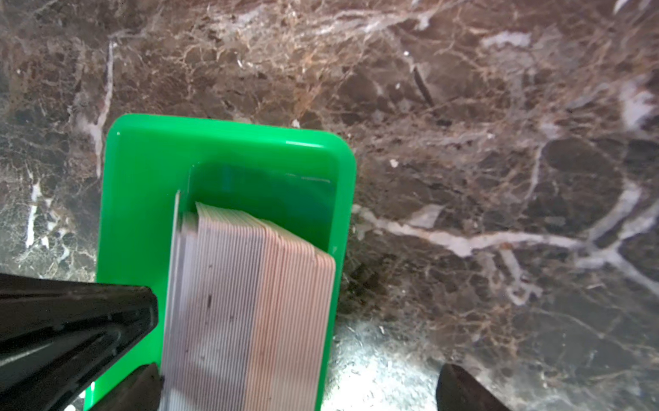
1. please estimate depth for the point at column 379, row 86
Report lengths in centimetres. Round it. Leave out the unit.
13
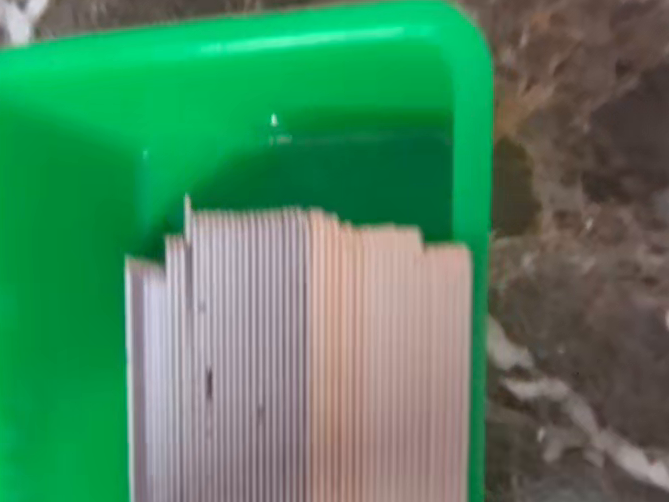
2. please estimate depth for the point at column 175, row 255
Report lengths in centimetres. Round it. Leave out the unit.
10
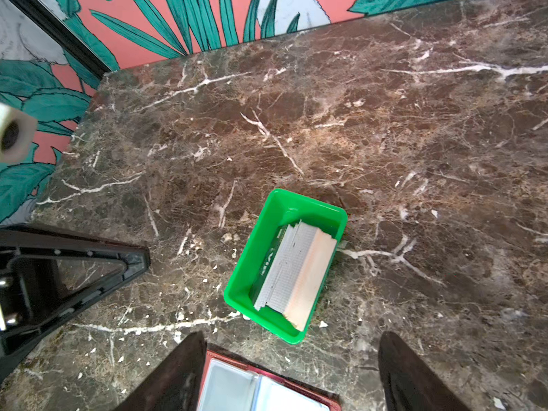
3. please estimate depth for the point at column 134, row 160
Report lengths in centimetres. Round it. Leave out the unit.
46
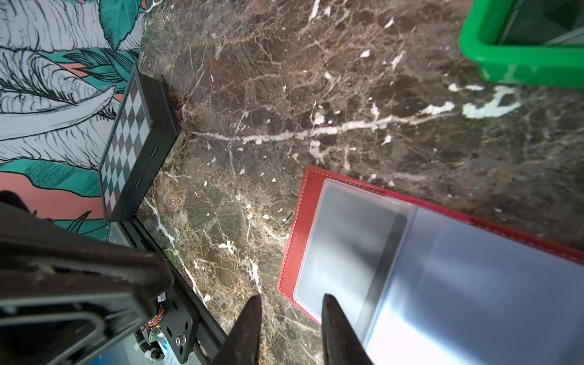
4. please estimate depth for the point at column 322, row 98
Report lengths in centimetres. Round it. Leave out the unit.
16
